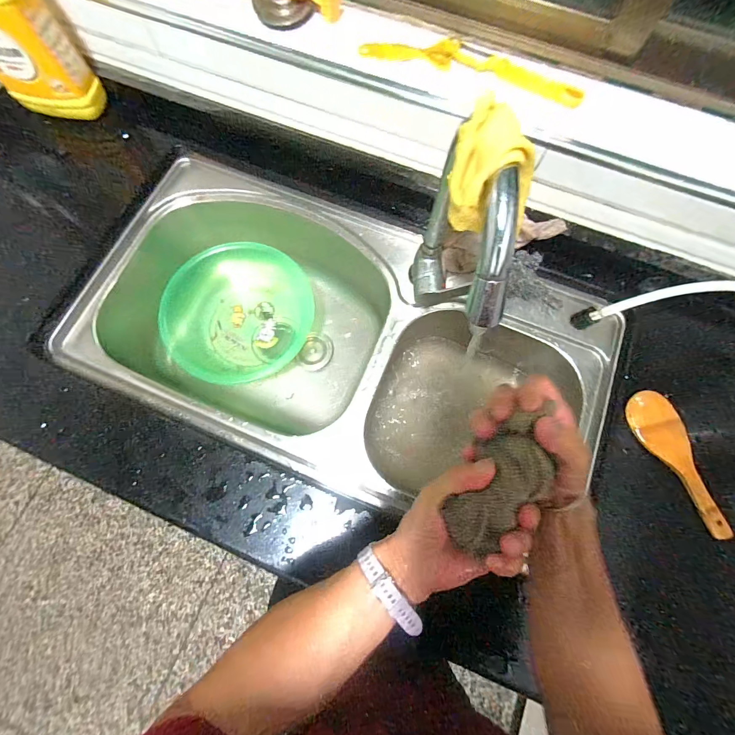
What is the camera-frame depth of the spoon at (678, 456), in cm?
46.1
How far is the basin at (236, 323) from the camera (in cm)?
72.4
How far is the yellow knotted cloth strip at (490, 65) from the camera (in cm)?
43.6
